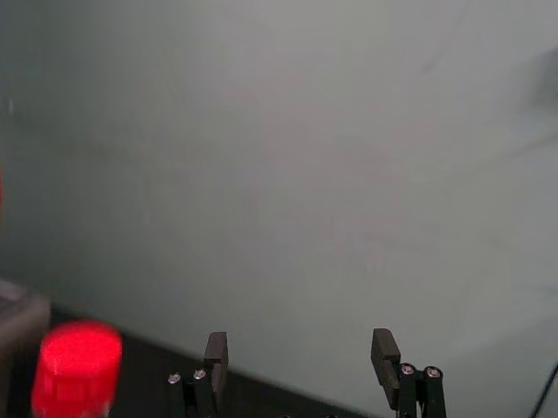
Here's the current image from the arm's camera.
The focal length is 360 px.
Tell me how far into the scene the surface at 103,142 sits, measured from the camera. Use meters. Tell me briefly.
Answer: 0.689 m, roughly.
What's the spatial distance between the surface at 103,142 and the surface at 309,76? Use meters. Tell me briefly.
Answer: About 0.409 m.
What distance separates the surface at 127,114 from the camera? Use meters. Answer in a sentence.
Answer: It's roughly 0.674 m from the lens.
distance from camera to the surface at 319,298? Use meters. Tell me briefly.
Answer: Close to 0.694 m.
